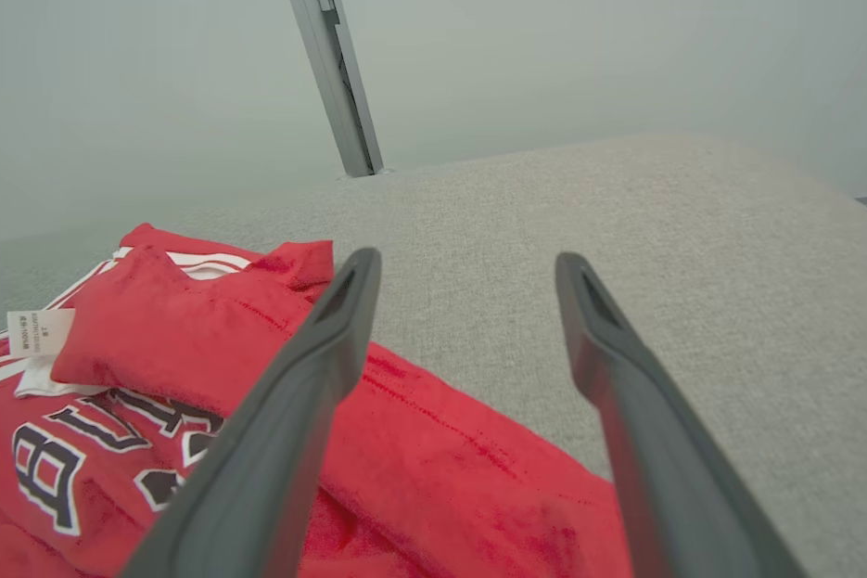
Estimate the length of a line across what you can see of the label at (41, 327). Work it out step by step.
Actual size ≈ 2.3 cm
Opposite edges: (41, 310), (41, 355)
Apparent size = 355 - 310 = 45 px
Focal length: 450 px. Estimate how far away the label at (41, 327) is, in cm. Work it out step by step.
Distance from the camera = focal length * actual size / apparent size = 450 * 2.3 / 45 = 23.0 cm
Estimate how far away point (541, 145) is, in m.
0.715
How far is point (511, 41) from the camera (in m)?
0.629
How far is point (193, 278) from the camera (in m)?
0.256
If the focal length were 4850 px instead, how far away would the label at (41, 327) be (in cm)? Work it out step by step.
Distance from the camera = focal length * actual size / apparent size = 4850 * 2.3 / 45 = 247.9 cm
